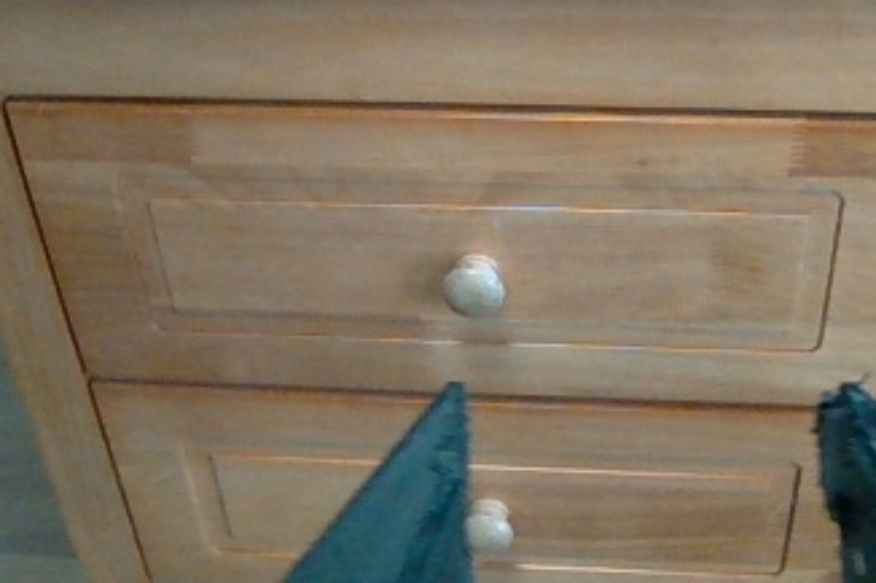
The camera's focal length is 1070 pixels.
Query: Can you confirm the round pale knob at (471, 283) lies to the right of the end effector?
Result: no
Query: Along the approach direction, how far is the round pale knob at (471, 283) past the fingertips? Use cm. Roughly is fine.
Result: 29 centimetres from the fingertips.
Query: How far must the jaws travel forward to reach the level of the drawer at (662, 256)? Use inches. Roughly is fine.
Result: That'd be 12 inches.
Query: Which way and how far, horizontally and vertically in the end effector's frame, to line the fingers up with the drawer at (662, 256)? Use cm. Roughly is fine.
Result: The in-plane displacement from the gripper axis to the drawer at (662, 256) amounts to 4 centimetres to the right and 19 centimetres down.
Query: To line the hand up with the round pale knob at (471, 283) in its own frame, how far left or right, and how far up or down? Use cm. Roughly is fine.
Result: The gripper should go 4 centimetres to the left and 19 centimetres down.
